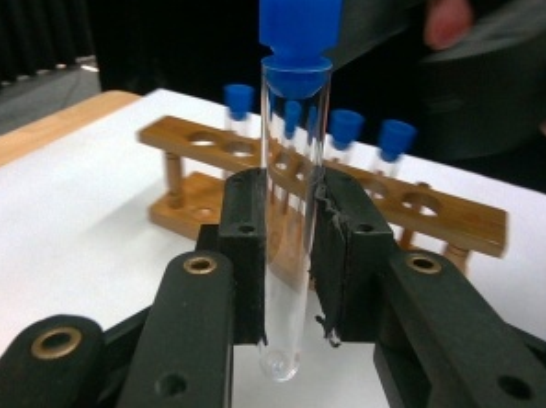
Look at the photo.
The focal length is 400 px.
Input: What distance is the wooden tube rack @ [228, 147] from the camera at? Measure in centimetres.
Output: 27.5 centimetres, roughly.
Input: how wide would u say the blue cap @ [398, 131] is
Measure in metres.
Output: 0.017 metres wide.
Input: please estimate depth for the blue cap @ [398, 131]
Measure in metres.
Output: 0.215 metres.
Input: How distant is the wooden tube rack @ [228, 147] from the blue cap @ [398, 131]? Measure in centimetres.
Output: ~11.2 centimetres
